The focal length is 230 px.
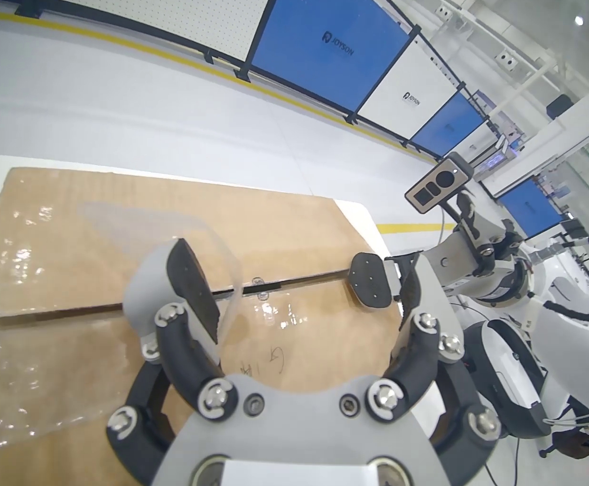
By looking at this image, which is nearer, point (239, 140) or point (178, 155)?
point (178, 155)

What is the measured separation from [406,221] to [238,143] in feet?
5.70

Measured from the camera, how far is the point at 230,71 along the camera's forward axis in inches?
78.57

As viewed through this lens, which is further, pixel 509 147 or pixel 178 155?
pixel 509 147

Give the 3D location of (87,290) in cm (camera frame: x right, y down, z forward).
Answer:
(-11.1, 2.5, 11.9)

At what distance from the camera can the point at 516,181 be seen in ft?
15.99

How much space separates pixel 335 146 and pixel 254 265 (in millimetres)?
2405

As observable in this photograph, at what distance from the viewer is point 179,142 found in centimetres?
126.7

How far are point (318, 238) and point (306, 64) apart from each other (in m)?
2.54

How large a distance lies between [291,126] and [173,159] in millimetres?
1228

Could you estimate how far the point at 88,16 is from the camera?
134.2 cm

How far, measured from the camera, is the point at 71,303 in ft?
0.37

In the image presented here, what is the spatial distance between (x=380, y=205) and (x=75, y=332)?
2.31m

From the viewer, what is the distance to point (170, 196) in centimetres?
19.5

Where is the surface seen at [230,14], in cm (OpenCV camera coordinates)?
(-48.7, -170.4, 162.4)

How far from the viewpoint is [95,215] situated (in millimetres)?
155

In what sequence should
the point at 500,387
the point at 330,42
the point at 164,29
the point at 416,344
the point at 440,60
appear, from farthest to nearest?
the point at 440,60
the point at 330,42
the point at 164,29
the point at 500,387
the point at 416,344

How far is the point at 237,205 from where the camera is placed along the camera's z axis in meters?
0.23

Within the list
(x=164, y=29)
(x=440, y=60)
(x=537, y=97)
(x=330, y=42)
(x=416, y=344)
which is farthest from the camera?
(x=537, y=97)

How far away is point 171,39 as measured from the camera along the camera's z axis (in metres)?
1.65

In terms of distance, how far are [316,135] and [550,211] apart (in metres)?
6.04

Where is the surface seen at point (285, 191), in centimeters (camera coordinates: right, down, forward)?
(-6.2, -35.1, 154.2)

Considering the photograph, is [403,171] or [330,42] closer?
[330,42]
